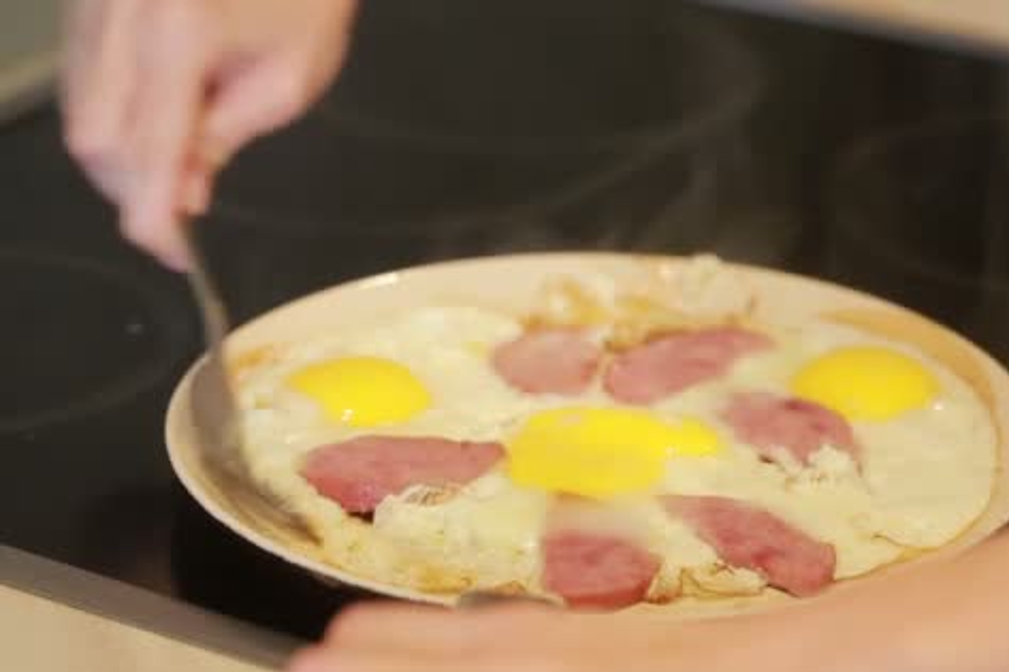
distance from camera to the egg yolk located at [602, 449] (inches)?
Roughly 29.4 inches from the viewpoint.
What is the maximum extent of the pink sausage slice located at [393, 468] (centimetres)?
It's about 5.5 centimetres long.
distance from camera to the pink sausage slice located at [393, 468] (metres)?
It's 0.730 metres away.
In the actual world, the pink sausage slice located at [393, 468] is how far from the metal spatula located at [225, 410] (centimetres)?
About 5.4 centimetres apart.
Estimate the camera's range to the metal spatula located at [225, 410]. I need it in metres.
0.747 metres from the camera.
